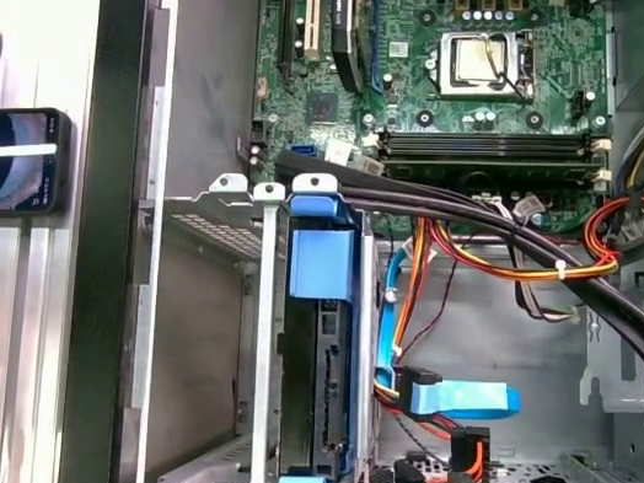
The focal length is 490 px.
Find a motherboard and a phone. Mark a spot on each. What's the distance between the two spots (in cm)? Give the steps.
Motherboard: at (471, 97), depth ≈ 33.1 cm
Phone: at (33, 134), depth ≈ 34.8 cm
Difference in the image plane ≈ 31.4 cm
Depth difference = 34.8 - 33.1 = 1.7 cm
Total distance = sqrt(difference in the image plane^2 + depth difference^2) = sqrt(31.4^2 + 1.7^2) = 31.4 cm
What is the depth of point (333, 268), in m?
0.184
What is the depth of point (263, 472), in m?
0.181
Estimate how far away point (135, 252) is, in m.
0.175
